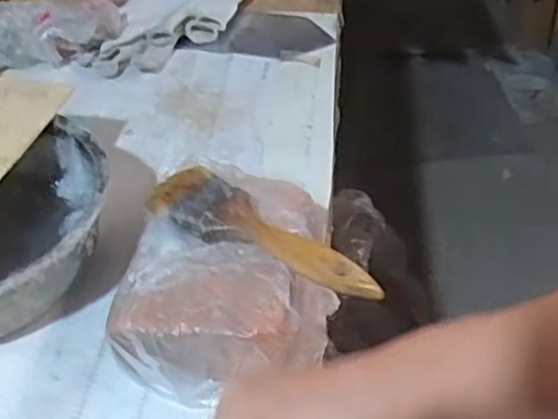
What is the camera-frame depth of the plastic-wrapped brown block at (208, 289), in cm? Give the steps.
Edge pixels: (211, 165), (211, 405)
Physical size across the line of sight ≈ 16.6 cm
Apparent size = 405 - 165 = 240 px
Focal length ≈ 670 px
Distance = focal length * physical size / apparent size = 670 * 16.6 / 240 = 46.3 cm
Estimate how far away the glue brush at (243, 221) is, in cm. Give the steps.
Edge pixels: (165, 178), (384, 299)
Physical size across the line of sight ≈ 16.2 cm
Apparent size = sqrt((384 - 165)^2 + (299 - 178)^2) = 250 px
Distance = focal length * physical size / apparent size = 670 * 16.2 / 250 = 43.4 cm
